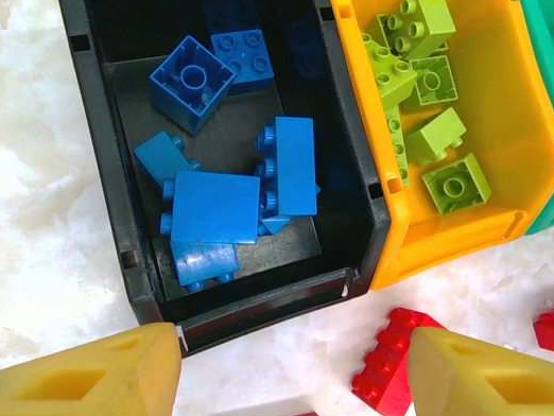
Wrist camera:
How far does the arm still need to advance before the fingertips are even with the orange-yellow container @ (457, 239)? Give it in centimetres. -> About 14.5 cm.
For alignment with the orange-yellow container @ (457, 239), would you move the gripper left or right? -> Right, I think.
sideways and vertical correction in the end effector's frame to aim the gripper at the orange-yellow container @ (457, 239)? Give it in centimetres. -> Move the gripper 9.9 cm right and 6.3 cm down.
